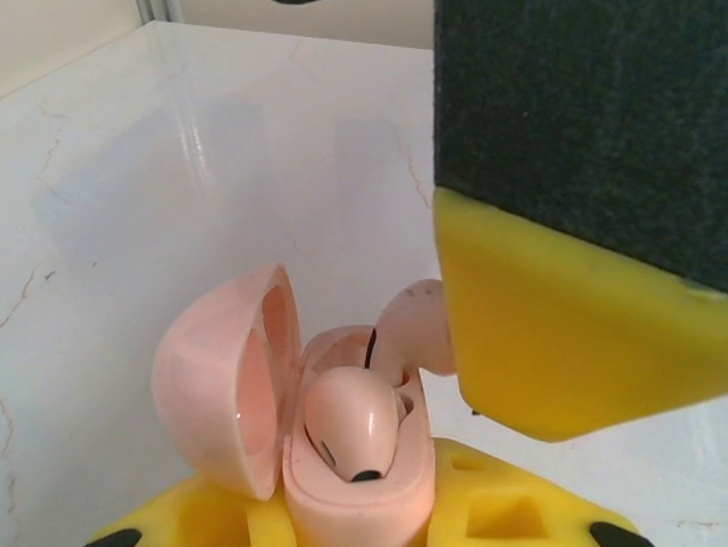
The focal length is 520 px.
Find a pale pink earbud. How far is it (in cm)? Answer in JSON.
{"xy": [354, 413], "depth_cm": 6.9}
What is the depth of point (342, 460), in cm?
6.8
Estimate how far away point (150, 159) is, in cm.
39.5
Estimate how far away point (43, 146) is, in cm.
41.4
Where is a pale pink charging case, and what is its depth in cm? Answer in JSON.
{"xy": [231, 377], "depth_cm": 6.2}
